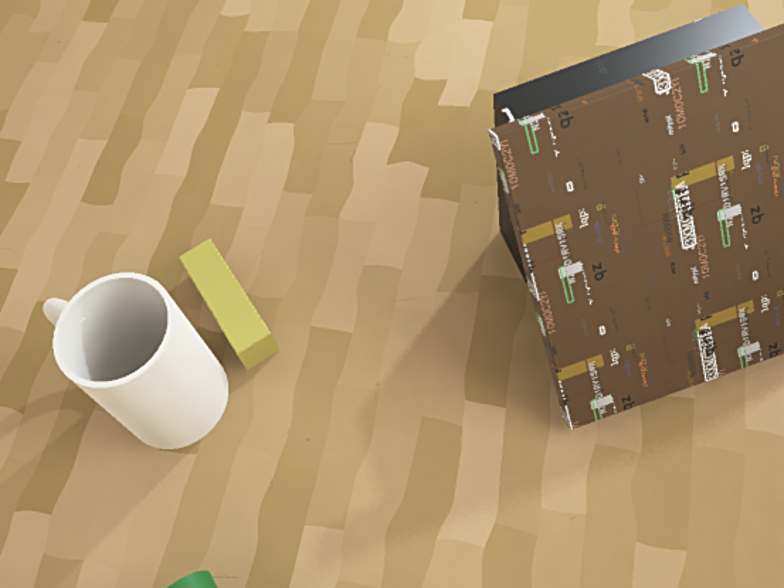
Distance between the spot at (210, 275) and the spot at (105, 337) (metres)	0.077 m
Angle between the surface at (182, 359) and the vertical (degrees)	0 deg
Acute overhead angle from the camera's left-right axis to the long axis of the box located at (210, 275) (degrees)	57 deg
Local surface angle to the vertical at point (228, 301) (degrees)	90 deg
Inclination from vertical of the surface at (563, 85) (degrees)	90 deg
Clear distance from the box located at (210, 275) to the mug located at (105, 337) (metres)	0.012 m
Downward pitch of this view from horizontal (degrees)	61 deg
